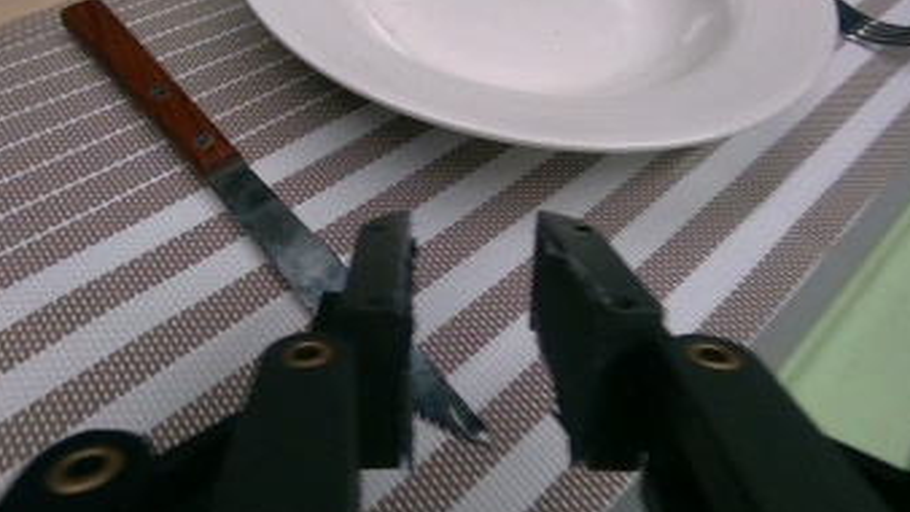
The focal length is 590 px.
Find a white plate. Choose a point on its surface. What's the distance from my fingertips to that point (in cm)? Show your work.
Where the fingertips would meet: pixel (472, 262), depth ≈ 11.4 cm
White plate: pixel (566, 25), depth ≈ 22.6 cm
Ahead = object depth - fingertip depth = 22.6 - 11.4 = 11.2 cm
Right of the fingertips ≈ 4.6 cm
Down from the fingertips ≈ -8.4 cm
Distance = √(ahead² + right² + down²) = √(11.2² + 4.6² + (-8.4)²) = 14.7 cm
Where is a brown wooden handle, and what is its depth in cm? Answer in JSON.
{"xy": [92, 20], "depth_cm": 20.7}
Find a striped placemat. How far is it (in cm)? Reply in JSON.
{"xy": [71, 305], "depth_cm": 14.9}
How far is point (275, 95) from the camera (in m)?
0.20
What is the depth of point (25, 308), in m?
0.15
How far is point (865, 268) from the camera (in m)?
0.17
